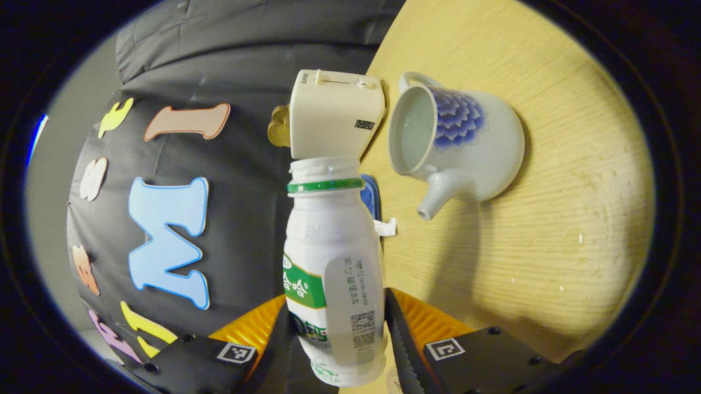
the spot at pixel (482,282) or the spot at pixel (330,228) in front = spot at pixel (330,228)
camera proximity the spot at pixel (335,58) vs the spot at pixel (473,253) = spot at pixel (473,253)
the spot at pixel (408,61) observed depth (centimeters) = 24.4
lens-to-spot at pixel (380,303) distance (centimeters) = 9.5
Euclidean the spot at pixel (330,228)–the spot at pixel (473,253) (centimeters) = 11.9
